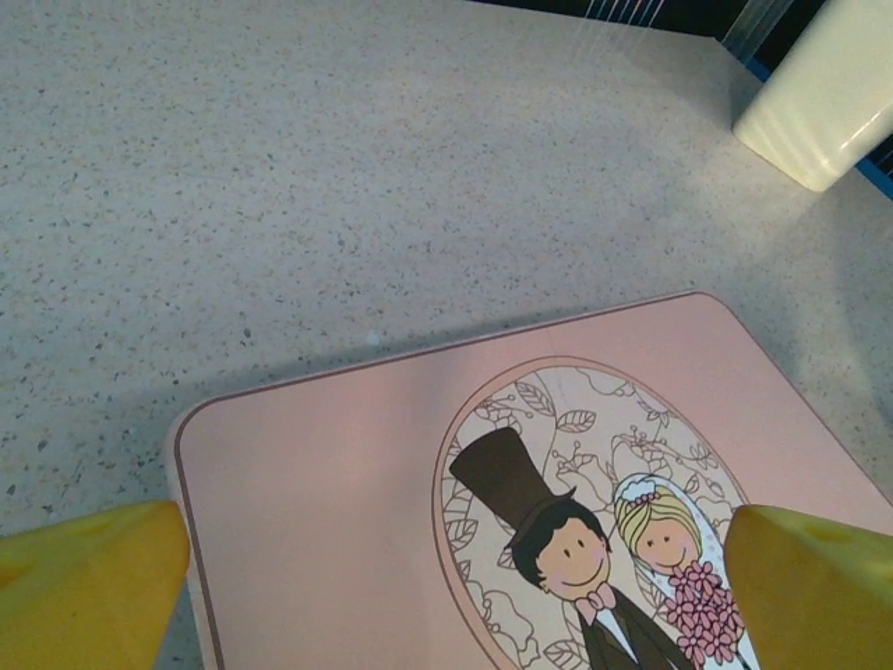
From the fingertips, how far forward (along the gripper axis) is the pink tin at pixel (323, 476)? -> 5.0cm
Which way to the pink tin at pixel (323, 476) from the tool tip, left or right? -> left
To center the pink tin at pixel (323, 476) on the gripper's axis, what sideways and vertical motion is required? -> 3.7cm left, 3.3cm down
